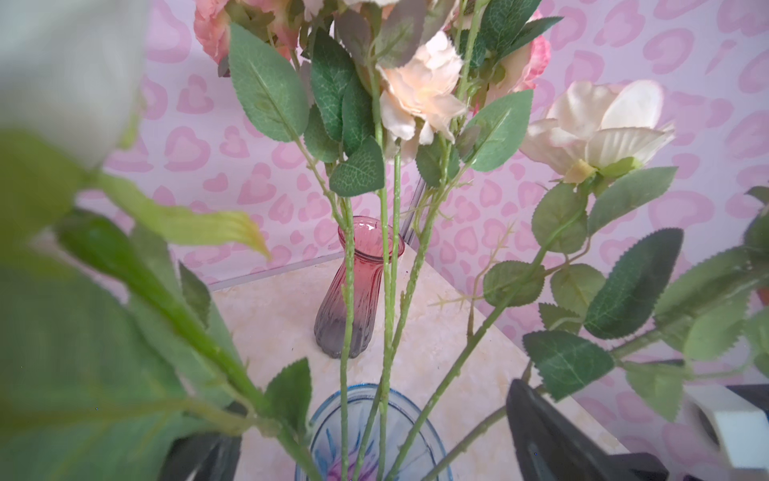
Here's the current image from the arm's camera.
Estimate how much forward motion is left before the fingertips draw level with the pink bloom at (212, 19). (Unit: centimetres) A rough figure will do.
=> 19 cm
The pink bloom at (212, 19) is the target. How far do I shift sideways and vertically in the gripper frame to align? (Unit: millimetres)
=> 119 mm left, then 137 mm up
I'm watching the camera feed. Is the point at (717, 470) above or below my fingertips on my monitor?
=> below
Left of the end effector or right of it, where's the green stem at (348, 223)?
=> left
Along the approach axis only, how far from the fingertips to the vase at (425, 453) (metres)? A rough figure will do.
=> 0.04 m
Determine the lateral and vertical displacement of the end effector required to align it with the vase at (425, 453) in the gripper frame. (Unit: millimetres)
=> 38 mm right, then 123 mm down
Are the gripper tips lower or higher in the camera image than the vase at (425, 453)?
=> higher
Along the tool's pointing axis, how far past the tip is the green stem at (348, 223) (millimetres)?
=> 102 mm
